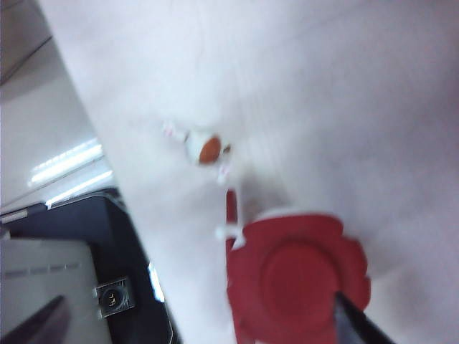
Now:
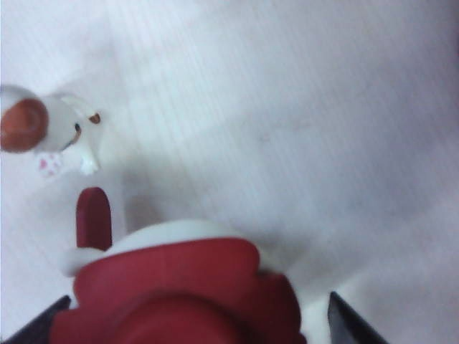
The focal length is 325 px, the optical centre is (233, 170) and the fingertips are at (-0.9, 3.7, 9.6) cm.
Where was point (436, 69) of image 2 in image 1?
out of view
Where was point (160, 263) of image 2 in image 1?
[288, 224]
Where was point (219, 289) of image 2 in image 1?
[321, 239]
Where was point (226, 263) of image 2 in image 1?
[324, 227]
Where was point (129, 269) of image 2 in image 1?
[273, 226]
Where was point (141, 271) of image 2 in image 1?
[280, 227]
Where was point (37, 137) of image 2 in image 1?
[216, 157]
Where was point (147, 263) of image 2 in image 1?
[283, 223]
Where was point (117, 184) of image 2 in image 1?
[238, 191]
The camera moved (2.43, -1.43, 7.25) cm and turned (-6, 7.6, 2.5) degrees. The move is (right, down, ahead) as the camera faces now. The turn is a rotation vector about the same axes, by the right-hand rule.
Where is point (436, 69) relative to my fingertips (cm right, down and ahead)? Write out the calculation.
Match in image 1: out of view, so can't triangulate
Depth by eye ≈ 15.1 cm
Right of the camera = (x - centre x) * depth / focal length = (436 - 233) * 15.1 / 325 = 9.4 cm
Down from the camera = (y - centre y) * depth / focal length = (69 - 170) * 15.1 / 325 = -4.7 cm
Offset = (right, down, depth) - fingertips = (9.4, -4.7, 15.1) - (-0.9, 3.7, 9.6) = (10.3, -8.4, 5.5) cm
Would the fingertips close on that exact spot? no
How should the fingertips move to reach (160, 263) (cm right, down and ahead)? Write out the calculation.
Match in image 1: (288, 224)
Lens distortion: small
Corrected for the turn = (288, 224) rotated by (6, -7.6, -2.5) degrees = (245, 188)
Disparity in x = 245 - 160 = 85 px
Pixels from centre = 245 - 233 = 12 px
Depth = (focal length * move right - pixels from centre * move ahead) / disparity = (325 * 2.43 - 12 * 7.25) / 85 = (789.75 - 87) / 85 = 702.75 / 85 = 8.3 cm
Right of the camera = (x - centre x) * depth / focal length = (160 - 233) * 8.3 / 325 = -1.9 cm
Down from the camera = (y - centre y) * depth / focal length = (263 - 170) * 8.3 / 325 = 2.4 cm
Offset = (right, down, depth) - fingertips = (-1.9, 2.4, 8.3) - (-0.9, 3.7, 9.6) = (-1.0, -1.3, -1.3) cm
Would the fingertips close on that exact spot? no
